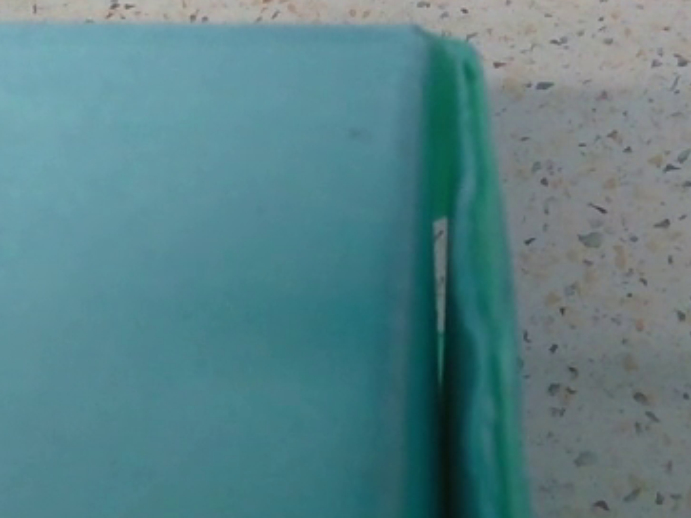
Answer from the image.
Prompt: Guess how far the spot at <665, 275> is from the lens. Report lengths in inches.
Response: 5.4 in.

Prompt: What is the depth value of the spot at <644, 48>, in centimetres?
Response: I'd estimate 16.1 cm.

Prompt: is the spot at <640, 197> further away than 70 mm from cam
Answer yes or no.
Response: yes

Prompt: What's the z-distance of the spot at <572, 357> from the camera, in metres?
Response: 0.134 m, roughly.

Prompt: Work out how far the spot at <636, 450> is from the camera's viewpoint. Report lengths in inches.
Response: About 4.9 in.

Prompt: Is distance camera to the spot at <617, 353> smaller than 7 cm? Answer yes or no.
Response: no

